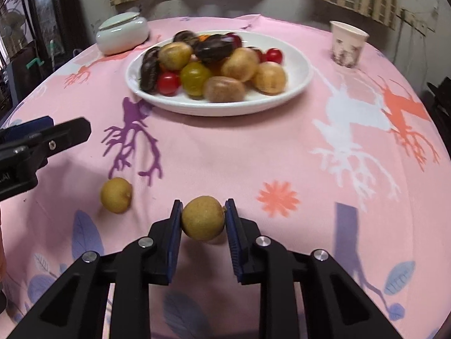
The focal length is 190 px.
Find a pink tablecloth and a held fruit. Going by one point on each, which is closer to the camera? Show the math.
Pink tablecloth: pixel (270, 146), depth ≈ 17.1 cm
Held fruit: pixel (203, 218), depth ≈ 10.0 cm
Depths: 10.0 < 17.1
Closer to the camera: held fruit
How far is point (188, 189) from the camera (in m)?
0.152
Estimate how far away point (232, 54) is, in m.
0.182
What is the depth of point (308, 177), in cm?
14.6
